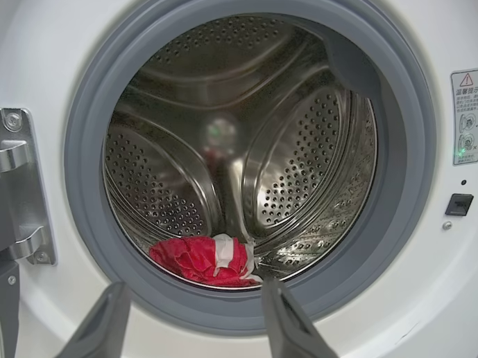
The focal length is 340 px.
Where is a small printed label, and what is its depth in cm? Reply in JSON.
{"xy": [466, 79], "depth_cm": 25.8}
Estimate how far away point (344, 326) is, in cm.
37.0
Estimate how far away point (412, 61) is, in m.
0.26
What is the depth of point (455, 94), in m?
0.27
